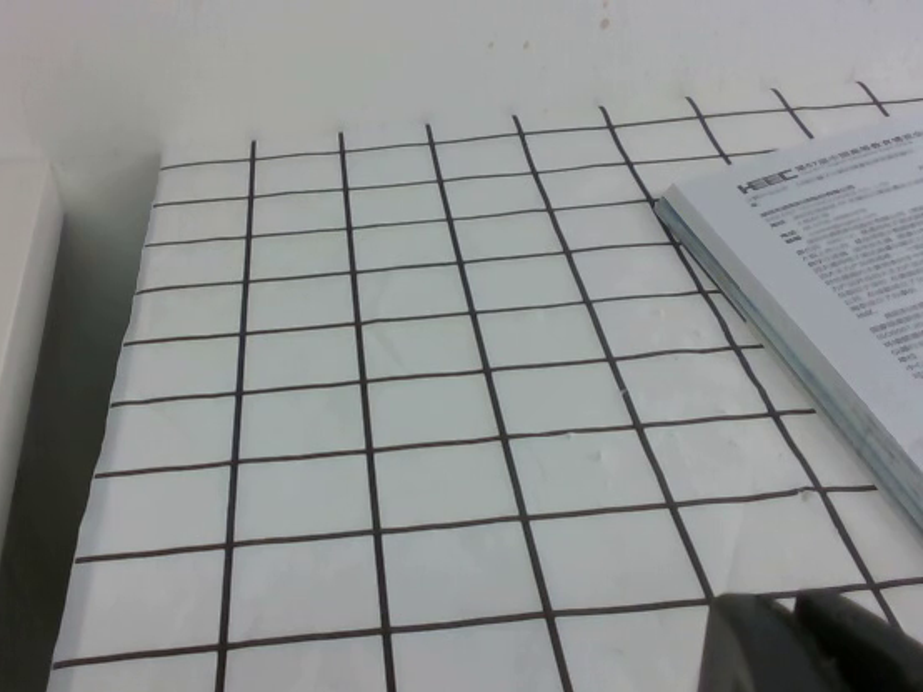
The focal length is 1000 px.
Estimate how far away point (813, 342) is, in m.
0.38
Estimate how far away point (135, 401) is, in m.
0.39
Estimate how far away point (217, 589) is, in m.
0.32
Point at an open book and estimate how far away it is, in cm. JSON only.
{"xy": [813, 249], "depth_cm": 42.1}
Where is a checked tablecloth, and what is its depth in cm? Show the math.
Location: (357, 466)
Opposite edges: (105, 442), (842, 442)
Span in pixels = 842 − 105 = 737 px
Real span ≈ 26.6 cm
Distance from the camera = focal length × real span ÷ span in pixels = 1000 × 26.6 ÷ 737 = 36.1 cm
